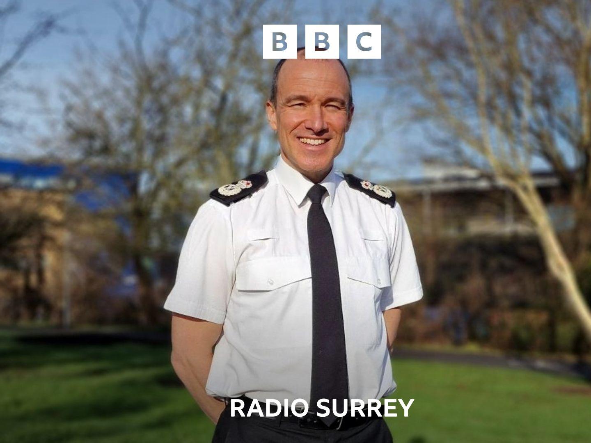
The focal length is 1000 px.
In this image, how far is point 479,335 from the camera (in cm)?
2669

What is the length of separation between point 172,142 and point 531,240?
11.3 metres

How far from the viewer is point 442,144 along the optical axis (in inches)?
763

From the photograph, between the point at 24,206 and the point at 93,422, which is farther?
the point at 24,206

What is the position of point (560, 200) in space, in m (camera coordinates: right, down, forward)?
(6.44, -0.50, 24.05)

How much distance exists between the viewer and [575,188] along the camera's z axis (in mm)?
22695

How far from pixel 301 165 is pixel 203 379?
672mm

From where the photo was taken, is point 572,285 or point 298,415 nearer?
point 298,415

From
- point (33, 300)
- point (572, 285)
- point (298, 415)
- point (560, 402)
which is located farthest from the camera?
point (33, 300)

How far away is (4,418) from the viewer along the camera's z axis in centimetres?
1199

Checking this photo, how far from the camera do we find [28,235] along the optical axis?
17396 millimetres

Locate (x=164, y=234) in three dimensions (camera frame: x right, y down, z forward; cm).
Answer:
(-337, 32, 2574)

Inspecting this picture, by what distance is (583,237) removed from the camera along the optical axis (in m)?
22.7

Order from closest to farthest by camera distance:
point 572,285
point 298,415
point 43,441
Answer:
point 298,415
point 43,441
point 572,285

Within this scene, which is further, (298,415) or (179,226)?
(179,226)

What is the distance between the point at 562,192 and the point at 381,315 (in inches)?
879

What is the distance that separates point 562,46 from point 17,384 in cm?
1077

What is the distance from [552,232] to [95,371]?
8.88 metres

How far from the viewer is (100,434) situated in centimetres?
1076

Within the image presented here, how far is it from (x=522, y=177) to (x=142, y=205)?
31.1 feet

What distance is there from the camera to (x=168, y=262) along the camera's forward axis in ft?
97.7

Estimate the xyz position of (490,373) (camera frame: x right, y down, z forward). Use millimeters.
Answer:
(3919, 3069, 19933)

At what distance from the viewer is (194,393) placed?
2.93m
